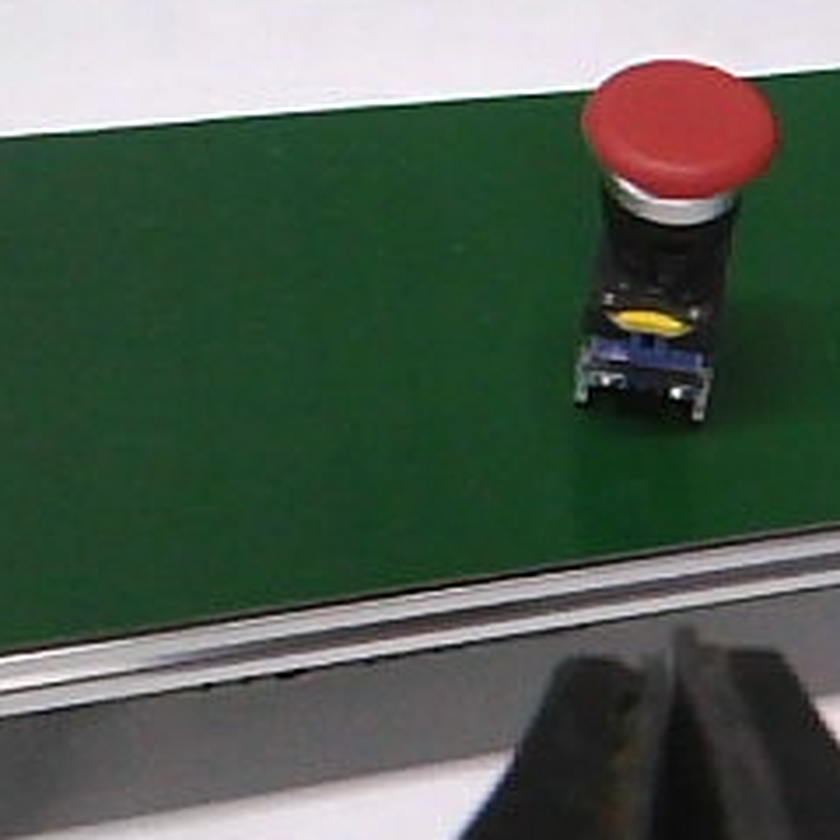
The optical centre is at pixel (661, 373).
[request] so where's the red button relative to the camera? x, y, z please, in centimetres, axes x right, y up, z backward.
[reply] (0.3, 4.8, -33.2)
